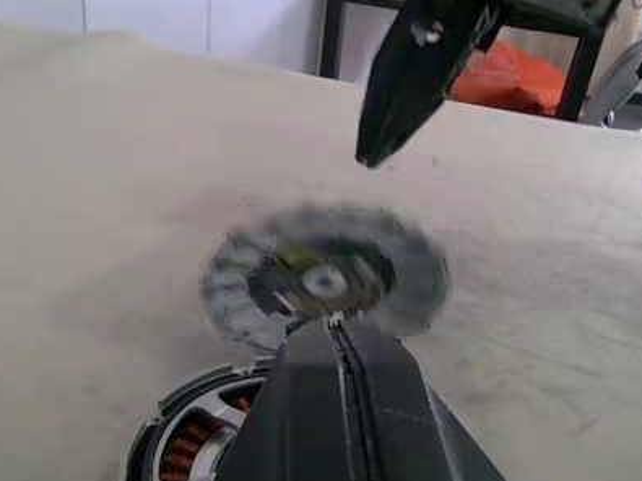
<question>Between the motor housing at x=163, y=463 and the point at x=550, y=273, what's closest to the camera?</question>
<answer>The motor housing at x=163, y=463</answer>
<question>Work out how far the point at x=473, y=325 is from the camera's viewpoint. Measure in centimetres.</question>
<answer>26.2 cm</answer>
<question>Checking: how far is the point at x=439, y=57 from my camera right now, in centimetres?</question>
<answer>25.6 cm</answer>
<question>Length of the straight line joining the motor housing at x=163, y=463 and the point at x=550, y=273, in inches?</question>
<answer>9.2 in</answer>
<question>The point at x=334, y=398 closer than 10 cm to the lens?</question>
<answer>Yes</answer>
